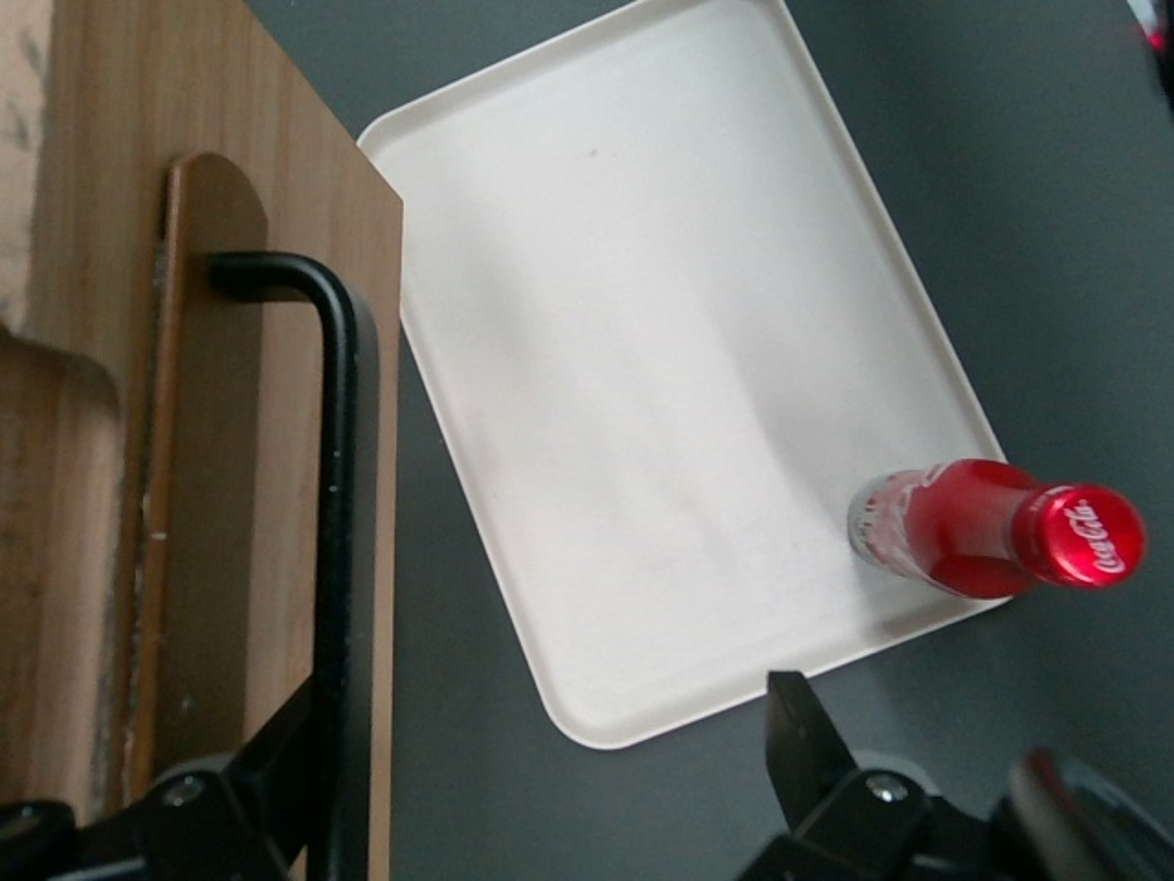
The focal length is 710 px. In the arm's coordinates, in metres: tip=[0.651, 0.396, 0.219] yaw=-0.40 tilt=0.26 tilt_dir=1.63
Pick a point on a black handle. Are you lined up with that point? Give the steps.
Black handle: pixel (347, 551)
Going straight down, the gripper lands at: (631, 581)
Error right in the picture ≈ -0.029 m
Error up in the picture ≈ 0.030 m
Picture right, in the arm's axes = (cos(yaw), sin(yaw)) = (cos(-0.40), sin(-0.40)) = (0.921, -0.389)
Picture up, in the arm's axes = (-sin(yaw), cos(yaw)) = (0.389, 0.921)
Move = error right × picture right + error up × picture up = -0.029 × (0.921, -0.389) + 0.030 × (0.389, 0.921) = (-0.015, 0.039) m
Goal = tip + move = (0.651, 0.396) + (-0.015, 0.039) = (0.636, 0.435) m
Distance to move = √((-0.015)² + 0.039²) = 0.042 m
Lined up (within 0.02 m)? 0.042 ≥ 0.02, so no
